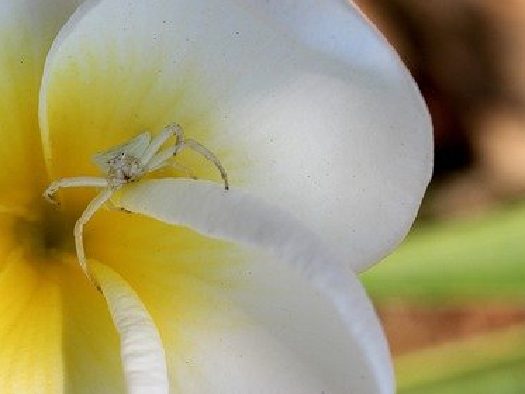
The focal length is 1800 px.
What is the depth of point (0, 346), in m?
0.163
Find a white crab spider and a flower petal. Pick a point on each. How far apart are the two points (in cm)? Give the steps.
White crab spider: pixel (128, 172), depth ~ 15.5 cm
Flower petal: pixel (248, 92), depth ~ 15.9 cm
Offset in the image plane ~ 1.3 cm
Depth offset = 15.9 - 15.5 = 0.4 cm
Straight-line distance = sqrt(offset in the image plane**2 + depth offset**2) = sqrt(1.3**2 + 0.4**2) = 1.4 cm
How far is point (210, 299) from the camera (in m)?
0.160
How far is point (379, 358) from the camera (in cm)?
14.6
